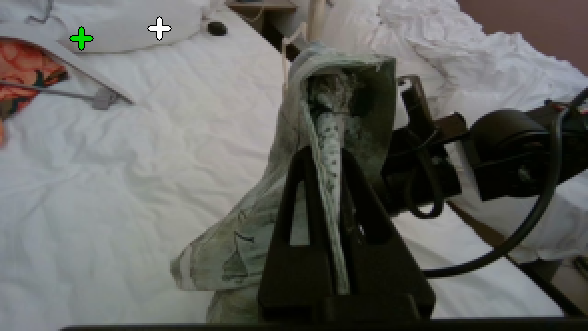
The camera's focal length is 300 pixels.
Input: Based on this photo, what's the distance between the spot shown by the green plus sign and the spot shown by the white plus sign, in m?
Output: roughly 0.190 metres
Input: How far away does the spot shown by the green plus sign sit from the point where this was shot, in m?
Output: 0.678 metres from the camera.
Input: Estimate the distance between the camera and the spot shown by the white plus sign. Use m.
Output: Its depth is about 0.800 metres.
